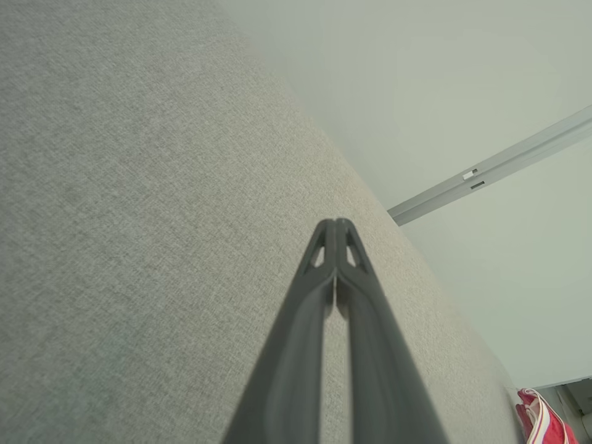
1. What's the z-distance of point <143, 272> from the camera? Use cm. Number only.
15.9
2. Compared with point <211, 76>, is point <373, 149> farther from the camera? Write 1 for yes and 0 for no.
1
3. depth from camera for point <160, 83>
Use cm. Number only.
22.1
